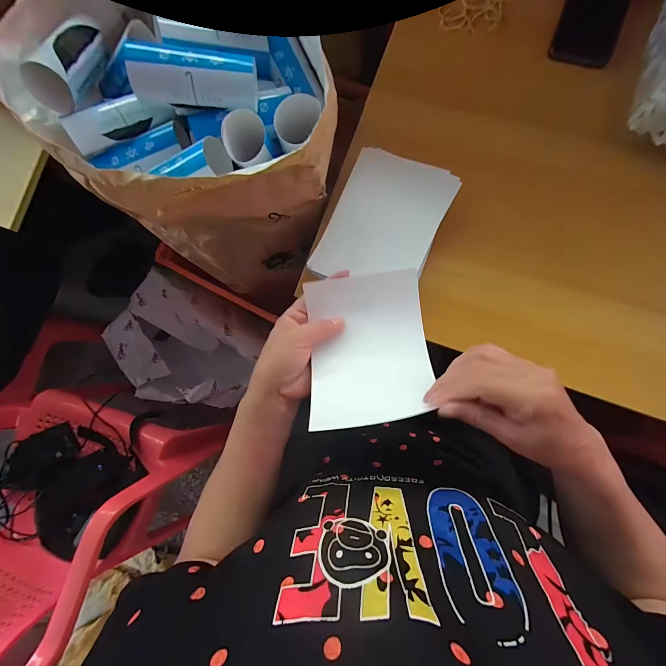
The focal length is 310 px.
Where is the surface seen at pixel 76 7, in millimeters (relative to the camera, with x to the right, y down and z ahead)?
(-298, -378, 356)

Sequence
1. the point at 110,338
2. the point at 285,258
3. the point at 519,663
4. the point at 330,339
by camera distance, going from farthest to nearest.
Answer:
the point at 110,338 → the point at 285,258 → the point at 330,339 → the point at 519,663

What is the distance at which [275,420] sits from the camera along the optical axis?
31.2cm

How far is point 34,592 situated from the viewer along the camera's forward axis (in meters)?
0.627

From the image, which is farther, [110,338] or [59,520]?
[110,338]

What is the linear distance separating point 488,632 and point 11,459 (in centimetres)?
97.3

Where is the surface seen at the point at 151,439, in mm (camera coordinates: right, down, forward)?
(-400, 234, 674)

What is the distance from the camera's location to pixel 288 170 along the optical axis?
1.114 feet

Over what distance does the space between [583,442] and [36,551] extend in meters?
1.036

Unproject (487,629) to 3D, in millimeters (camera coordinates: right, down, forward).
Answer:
(84, 161, 166)

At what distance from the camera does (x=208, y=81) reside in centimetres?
30.6

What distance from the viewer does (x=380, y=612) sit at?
0.170 m

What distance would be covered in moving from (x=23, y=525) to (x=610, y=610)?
1.027 meters

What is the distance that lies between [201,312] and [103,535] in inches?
20.75

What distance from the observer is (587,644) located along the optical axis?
0.174 meters

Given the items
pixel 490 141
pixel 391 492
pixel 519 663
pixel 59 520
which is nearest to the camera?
pixel 519 663

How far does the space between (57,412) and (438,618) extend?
0.909m

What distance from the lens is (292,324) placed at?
319 mm

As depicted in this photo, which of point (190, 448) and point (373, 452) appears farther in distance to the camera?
point (190, 448)

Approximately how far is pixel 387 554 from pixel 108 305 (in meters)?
1.335

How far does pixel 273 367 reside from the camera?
30.1 cm

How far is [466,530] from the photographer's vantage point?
0.230 m

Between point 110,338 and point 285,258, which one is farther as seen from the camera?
point 110,338
